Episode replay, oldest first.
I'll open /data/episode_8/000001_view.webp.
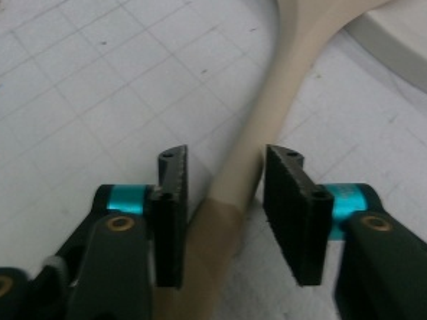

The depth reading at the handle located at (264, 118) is 10.2 centimeters.
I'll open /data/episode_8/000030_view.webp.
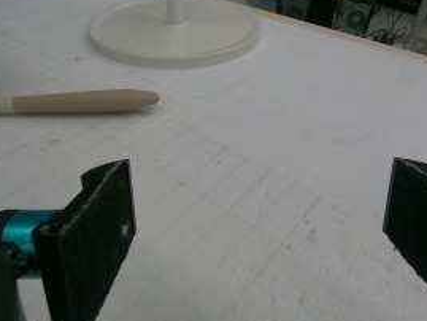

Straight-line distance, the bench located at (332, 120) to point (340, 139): 2.7 centimeters.
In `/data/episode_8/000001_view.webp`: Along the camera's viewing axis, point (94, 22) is 14.1 centimeters out.
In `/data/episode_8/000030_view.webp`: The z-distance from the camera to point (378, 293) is 17.1 centimeters.
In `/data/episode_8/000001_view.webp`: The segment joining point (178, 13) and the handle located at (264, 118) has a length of 7.6 centimeters.
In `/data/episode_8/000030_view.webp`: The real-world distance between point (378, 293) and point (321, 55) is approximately 28.6 centimeters.
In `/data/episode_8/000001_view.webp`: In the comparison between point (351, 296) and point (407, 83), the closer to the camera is point (351, 296).
